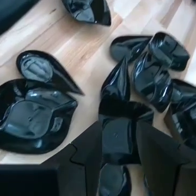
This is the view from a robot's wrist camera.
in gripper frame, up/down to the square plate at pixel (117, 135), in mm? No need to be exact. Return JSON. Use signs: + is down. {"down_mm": 80}
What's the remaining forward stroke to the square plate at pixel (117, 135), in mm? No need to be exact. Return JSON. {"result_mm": 124}
